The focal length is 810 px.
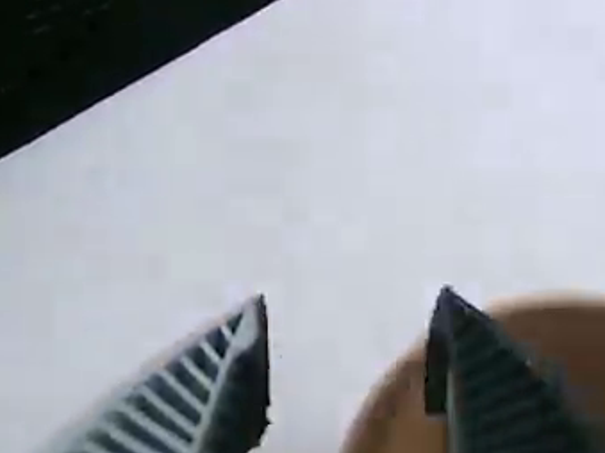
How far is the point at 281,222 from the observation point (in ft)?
1.052

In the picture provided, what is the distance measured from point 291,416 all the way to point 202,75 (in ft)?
0.475

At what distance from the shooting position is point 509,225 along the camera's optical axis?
0.309 metres

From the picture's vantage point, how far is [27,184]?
13.34 inches

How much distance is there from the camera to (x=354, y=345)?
0.303m

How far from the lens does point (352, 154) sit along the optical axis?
1.066 ft

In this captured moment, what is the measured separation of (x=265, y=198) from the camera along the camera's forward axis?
324mm

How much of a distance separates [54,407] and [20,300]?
45 millimetres

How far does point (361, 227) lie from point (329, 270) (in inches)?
0.82

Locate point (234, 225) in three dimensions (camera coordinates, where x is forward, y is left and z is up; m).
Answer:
(0.322, 0.027, 0.000)

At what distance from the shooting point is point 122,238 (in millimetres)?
327

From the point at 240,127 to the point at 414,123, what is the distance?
0.072 metres

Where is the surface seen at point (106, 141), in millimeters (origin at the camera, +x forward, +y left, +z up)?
(340, 83, 36)

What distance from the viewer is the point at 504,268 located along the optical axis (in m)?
0.305

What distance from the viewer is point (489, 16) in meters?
0.334

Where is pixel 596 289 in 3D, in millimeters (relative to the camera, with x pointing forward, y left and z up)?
(299, -106, -23)

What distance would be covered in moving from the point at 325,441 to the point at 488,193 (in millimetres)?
110

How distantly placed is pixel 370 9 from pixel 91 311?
0.169 m
